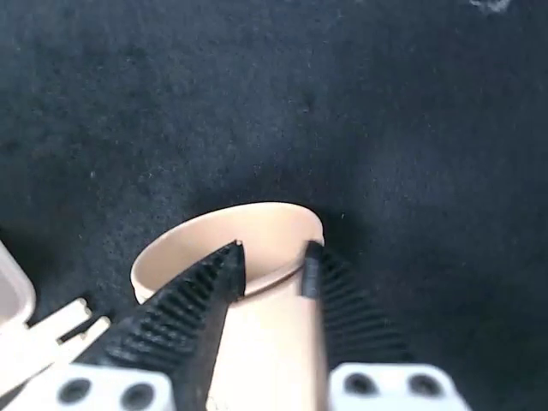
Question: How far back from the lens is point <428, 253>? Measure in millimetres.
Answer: Estimated at 186 millimetres.

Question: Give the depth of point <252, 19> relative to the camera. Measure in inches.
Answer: Looks like 6.5 inches.

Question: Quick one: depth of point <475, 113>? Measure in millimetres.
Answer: About 168 millimetres from the camera.

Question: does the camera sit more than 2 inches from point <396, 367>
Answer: Yes.

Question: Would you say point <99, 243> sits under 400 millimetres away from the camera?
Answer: Yes.

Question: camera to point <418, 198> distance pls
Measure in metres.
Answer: That's 0.179 metres.

